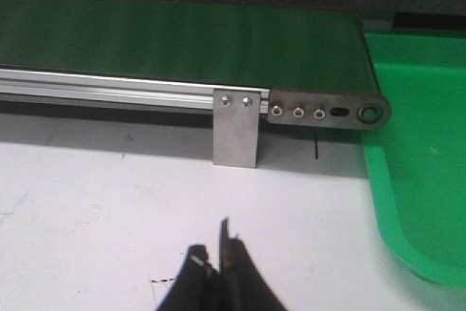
**Determine whether the green tray at pixel 439,181 is within 10 centimeters of the end-effector fingertips.
(A) No
(B) Yes**
(A)

**I need to know whether the belt at pixel 145,37 is less than 70 centimeters from the hand's fingertips.
(A) Yes
(B) No**
(A)

